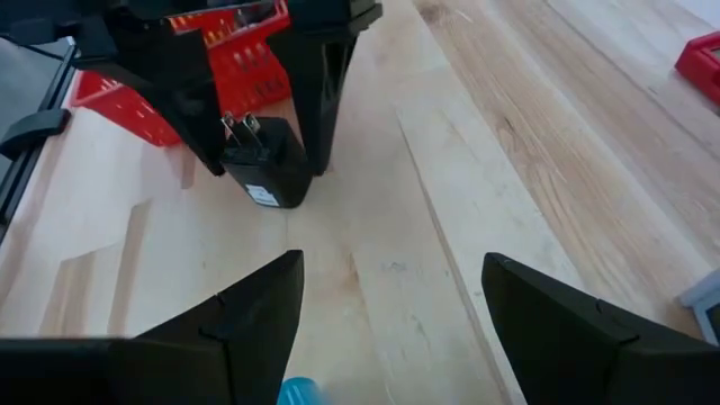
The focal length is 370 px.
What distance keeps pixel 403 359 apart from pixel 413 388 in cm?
1.1

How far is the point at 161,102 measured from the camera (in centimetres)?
17.1

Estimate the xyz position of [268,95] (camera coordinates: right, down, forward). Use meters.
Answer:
(-0.063, -0.074, 0.245)

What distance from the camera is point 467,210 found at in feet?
0.57

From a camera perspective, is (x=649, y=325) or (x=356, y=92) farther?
(x=356, y=92)

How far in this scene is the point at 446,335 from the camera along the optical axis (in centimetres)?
14.6

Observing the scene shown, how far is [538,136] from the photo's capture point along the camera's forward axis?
0.610ft

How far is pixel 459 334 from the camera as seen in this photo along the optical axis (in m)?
0.14

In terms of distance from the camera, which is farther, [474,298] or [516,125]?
[516,125]

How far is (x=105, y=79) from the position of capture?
238 millimetres

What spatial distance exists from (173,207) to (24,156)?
0.18m

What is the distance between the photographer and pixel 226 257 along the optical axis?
0.19 meters

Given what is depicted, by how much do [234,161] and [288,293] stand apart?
0.341 feet

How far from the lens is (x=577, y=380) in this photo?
67mm

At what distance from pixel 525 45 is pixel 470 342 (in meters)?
0.18

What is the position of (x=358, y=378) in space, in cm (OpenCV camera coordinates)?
(-0.1, 6.9, 14.5)
